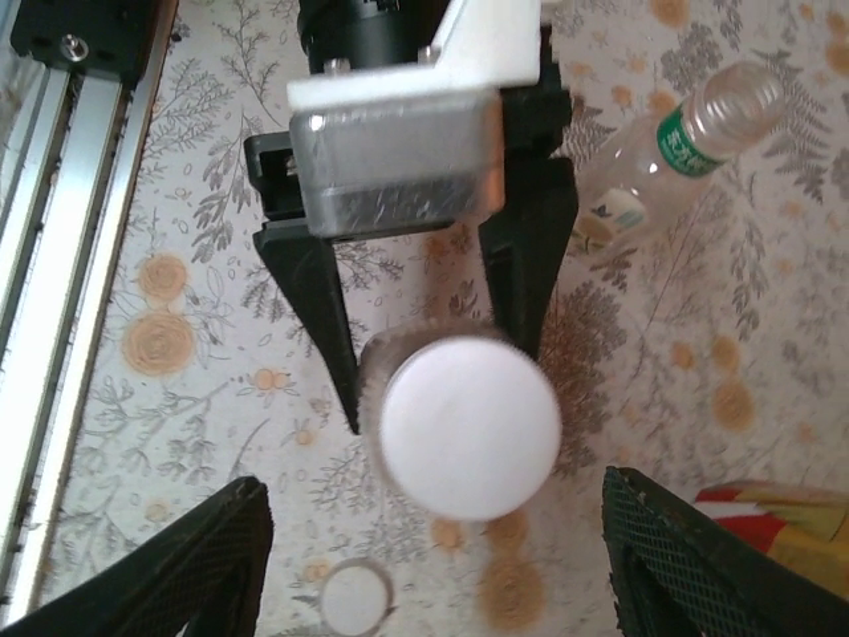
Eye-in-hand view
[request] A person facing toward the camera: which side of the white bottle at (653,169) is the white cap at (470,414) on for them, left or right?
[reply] right
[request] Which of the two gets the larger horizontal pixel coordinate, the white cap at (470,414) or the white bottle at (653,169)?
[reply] the white bottle
